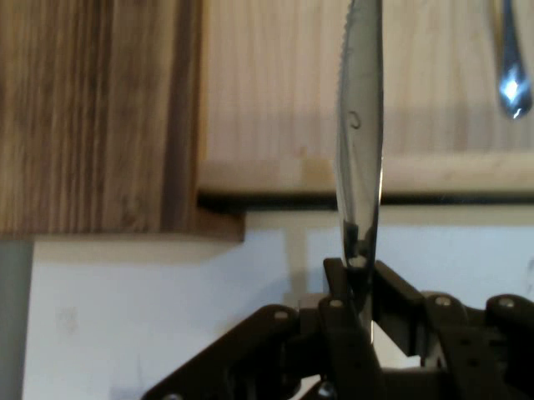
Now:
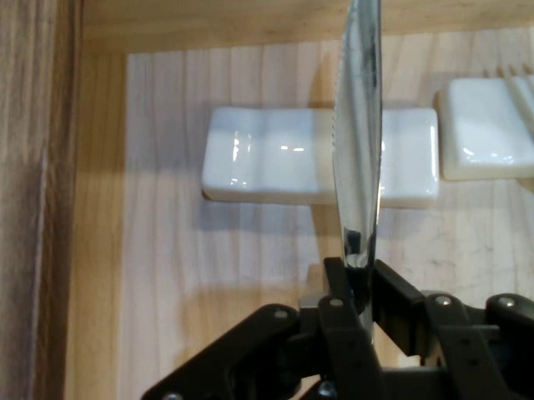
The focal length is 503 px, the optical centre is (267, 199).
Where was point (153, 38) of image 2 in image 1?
out of view
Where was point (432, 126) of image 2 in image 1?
out of view
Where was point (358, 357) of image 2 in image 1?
on the gripper
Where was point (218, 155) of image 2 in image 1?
out of view
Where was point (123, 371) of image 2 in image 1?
[213, 60]
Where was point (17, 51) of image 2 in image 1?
out of view
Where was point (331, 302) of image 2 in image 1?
on the gripper
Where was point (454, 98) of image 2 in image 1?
out of view
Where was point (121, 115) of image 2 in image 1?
out of view
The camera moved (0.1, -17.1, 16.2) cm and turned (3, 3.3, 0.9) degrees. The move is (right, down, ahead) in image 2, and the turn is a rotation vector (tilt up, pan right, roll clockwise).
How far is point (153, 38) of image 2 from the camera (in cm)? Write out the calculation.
Same point in image 1: out of view, so can't triangulate
Depth by eye ≈ 25.5 cm
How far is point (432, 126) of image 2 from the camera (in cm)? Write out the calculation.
Same point in image 1: out of view, so can't triangulate
Depth by eye ≈ 22.5 cm
